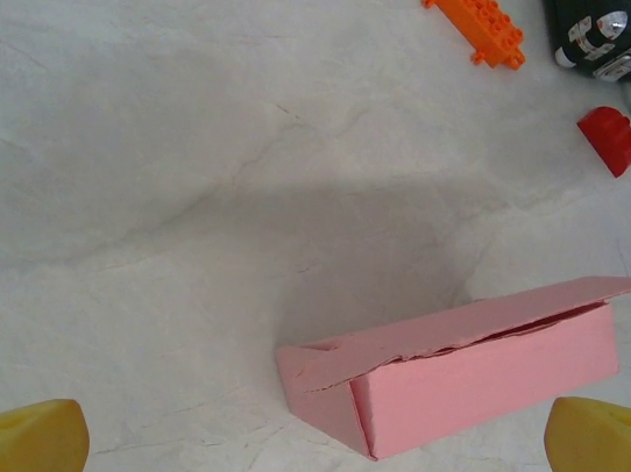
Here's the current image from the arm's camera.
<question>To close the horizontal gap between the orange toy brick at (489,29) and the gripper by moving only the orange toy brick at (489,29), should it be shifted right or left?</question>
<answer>left</answer>
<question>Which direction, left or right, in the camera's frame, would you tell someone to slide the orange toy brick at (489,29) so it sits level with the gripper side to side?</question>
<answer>left</answer>
